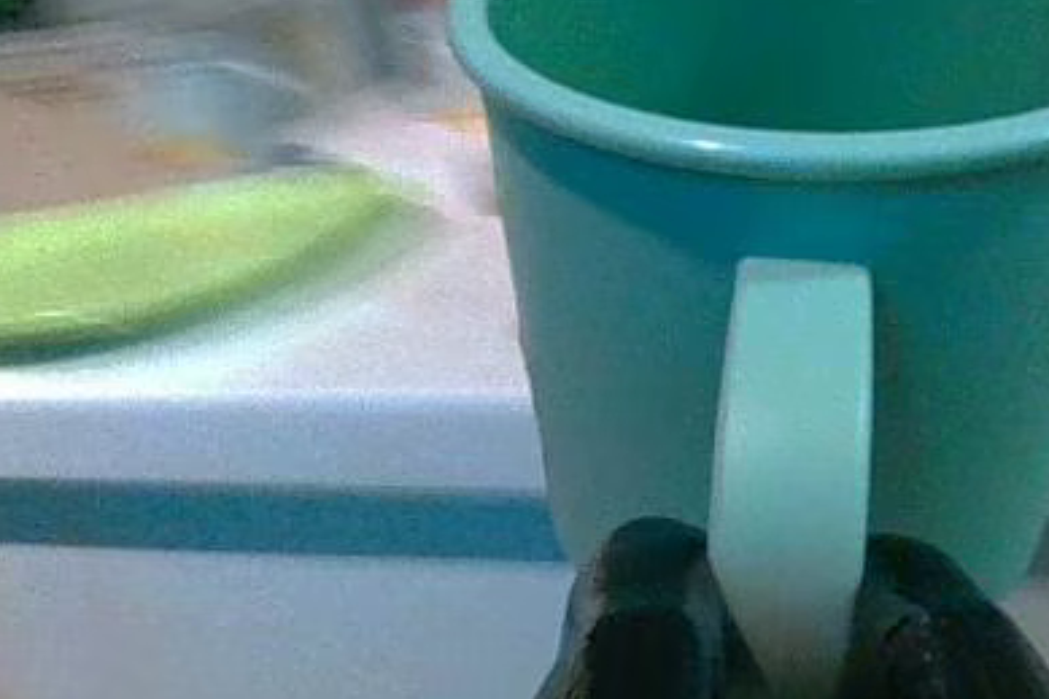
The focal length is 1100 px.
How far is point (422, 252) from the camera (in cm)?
48.0
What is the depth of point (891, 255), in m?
0.098
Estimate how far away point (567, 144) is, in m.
0.102
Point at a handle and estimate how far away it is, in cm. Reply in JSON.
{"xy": [786, 535], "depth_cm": 8.3}
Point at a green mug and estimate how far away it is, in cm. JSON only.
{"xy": [883, 138], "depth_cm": 9.2}
